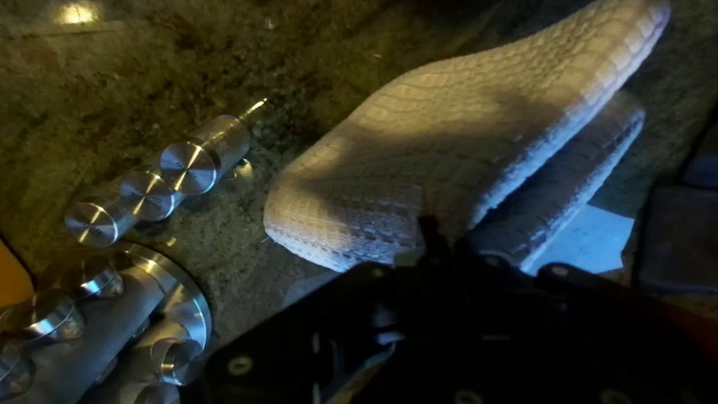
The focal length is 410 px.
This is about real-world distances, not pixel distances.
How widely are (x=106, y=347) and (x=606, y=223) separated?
19.46 inches

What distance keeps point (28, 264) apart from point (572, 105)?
584 millimetres

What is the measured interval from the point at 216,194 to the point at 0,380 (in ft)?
0.717

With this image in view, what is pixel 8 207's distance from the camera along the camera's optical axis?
1.488ft

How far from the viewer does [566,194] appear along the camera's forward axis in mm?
179

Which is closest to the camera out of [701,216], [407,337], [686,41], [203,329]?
[407,337]

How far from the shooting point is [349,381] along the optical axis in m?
0.111

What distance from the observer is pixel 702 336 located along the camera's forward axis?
93 mm

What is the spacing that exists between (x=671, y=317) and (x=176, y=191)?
32.1 centimetres

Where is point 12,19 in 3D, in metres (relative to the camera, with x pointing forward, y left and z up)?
(0.367, 0.311, 0.164)

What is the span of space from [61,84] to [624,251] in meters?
0.576

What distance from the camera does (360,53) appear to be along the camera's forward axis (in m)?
0.357

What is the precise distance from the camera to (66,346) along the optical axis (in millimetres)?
353

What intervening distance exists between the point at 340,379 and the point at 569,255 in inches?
15.33

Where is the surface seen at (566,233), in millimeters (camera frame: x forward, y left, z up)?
(415, -207, -30)

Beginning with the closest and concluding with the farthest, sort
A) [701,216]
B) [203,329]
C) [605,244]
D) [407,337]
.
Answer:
1. [407,337]
2. [701,216]
3. [605,244]
4. [203,329]

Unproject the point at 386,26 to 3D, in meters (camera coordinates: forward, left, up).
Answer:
(0.347, -0.021, 0.150)

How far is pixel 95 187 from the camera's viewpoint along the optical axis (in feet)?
1.424

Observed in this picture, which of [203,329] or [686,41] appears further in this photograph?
[203,329]

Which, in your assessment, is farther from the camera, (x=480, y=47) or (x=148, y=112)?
(x=148, y=112)

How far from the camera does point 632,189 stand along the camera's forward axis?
0.392 meters

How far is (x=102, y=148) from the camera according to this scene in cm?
41.4

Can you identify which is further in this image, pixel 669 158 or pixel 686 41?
pixel 669 158
